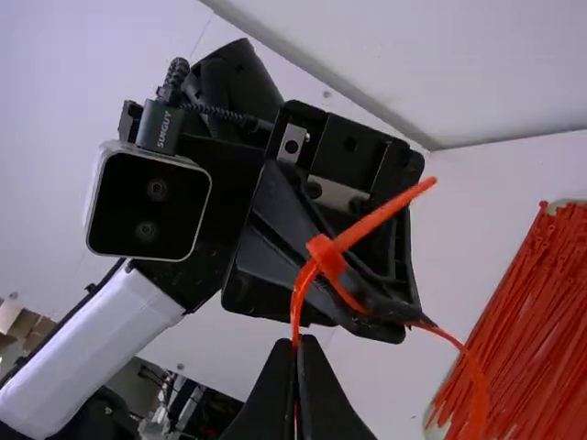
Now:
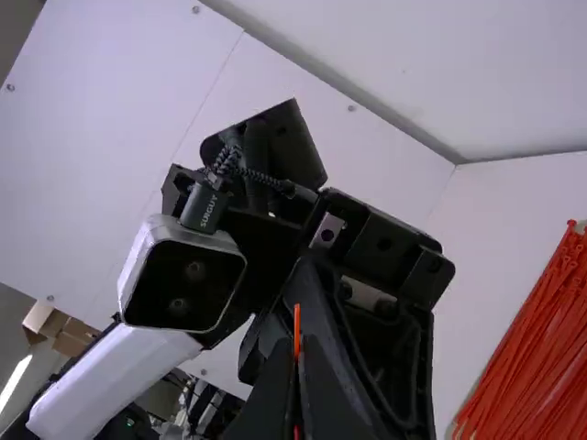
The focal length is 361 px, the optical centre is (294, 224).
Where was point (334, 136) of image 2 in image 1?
hidden
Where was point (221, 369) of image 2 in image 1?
[199, 363]
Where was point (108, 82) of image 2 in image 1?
[72, 66]
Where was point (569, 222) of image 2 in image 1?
[541, 203]
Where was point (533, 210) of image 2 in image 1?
[507, 193]
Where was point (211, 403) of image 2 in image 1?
[191, 398]
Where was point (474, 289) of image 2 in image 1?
[451, 273]
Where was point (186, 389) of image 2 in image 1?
[165, 385]
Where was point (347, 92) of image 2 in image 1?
[322, 78]
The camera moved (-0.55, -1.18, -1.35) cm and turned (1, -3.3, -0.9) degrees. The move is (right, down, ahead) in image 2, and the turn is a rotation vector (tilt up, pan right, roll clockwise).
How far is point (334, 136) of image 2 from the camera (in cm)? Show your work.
Same point in image 1: hidden, so can't triangulate
Depth ≈ 86.3 cm
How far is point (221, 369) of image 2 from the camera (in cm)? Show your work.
Same point in image 1: (199, 363)
Lens distortion: small
Without the rotation = (199, 363) rotated by (-1, 3.3, 0.9) degrees = (218, 367)
Shift in x = 218 − 221 = -3 px, too small to triangulate
Depth ≈ 89.0 cm
